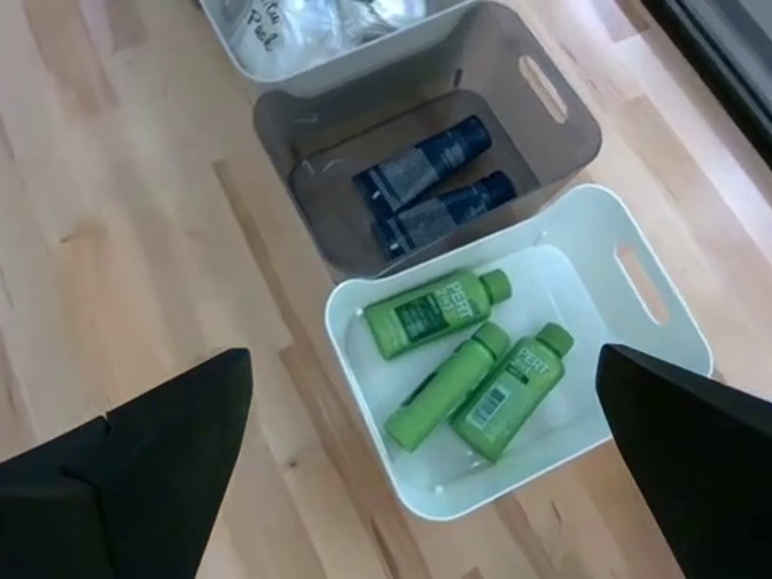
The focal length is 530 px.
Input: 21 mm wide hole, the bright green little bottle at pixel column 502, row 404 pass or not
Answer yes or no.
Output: No
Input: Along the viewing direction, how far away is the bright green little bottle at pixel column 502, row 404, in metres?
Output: The camera is 0.333 m from the bright green little bottle at pixel column 502, row 404.
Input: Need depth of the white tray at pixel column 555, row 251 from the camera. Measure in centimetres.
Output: Maybe 39.0 cm.
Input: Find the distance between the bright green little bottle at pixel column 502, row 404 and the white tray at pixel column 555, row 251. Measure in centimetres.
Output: I'd say 12.7 cm.
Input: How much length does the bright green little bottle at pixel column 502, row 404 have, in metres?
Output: Best guess, 0.099 m.
